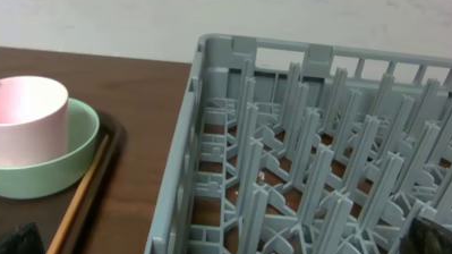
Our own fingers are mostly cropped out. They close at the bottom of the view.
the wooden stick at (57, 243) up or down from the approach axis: Down
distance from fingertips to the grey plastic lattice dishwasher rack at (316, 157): 197 millimetres
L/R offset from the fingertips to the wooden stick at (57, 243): Left: 121 millimetres
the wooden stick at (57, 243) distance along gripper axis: 139 millimetres
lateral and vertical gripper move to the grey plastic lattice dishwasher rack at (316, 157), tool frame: Right: 74 millimetres; down: 71 millimetres
